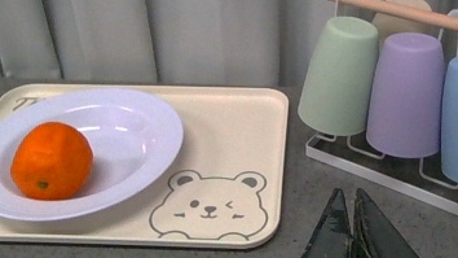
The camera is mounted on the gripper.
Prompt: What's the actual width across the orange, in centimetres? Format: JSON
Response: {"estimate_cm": 7.0}

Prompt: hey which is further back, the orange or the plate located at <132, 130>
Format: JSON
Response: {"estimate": "plate"}

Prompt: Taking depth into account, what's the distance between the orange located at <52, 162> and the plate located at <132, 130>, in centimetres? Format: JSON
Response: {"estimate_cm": 14.8}

